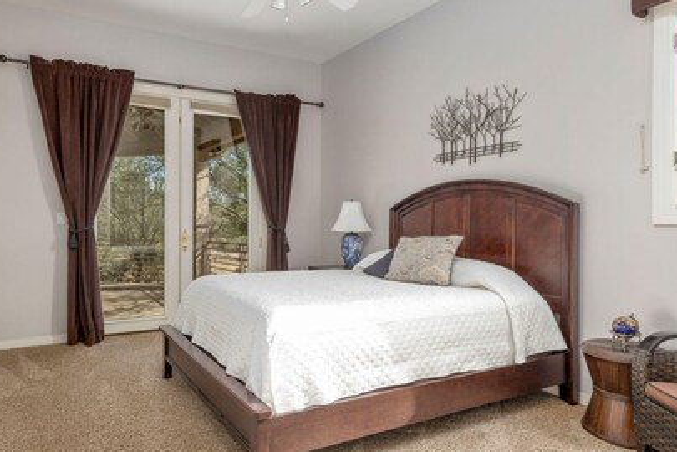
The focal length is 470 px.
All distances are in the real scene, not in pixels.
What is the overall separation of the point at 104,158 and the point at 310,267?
7.61ft

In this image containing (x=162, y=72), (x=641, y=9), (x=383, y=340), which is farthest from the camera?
(x=162, y=72)

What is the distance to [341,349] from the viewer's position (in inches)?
88.2

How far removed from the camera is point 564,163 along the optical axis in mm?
3284

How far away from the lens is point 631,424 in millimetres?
2591

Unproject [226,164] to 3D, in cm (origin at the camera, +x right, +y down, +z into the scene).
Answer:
(-123, -66, 501)

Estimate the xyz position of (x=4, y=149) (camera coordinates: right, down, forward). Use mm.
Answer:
(-2884, -657, 3707)

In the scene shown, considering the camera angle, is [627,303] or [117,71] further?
[117,71]

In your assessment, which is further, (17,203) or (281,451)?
(17,203)

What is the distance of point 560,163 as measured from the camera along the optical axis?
3.30 metres

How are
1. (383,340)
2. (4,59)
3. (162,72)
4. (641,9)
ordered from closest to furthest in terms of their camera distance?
(383,340) → (641,9) → (4,59) → (162,72)

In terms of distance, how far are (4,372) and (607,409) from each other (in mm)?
3782

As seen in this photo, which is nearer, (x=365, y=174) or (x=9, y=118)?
(x=9, y=118)

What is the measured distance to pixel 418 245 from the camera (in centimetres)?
355

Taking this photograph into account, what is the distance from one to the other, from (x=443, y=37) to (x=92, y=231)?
3.47 m

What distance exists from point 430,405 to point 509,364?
23.9 inches

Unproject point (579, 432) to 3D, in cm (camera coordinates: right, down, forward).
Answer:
(123, 108, 272)

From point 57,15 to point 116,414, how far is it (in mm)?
3491

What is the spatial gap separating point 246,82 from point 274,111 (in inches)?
17.1

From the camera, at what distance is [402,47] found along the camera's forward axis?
14.8ft

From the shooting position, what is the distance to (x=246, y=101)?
4903 mm

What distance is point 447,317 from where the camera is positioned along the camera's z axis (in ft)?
8.67

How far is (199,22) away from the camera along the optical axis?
4276 millimetres
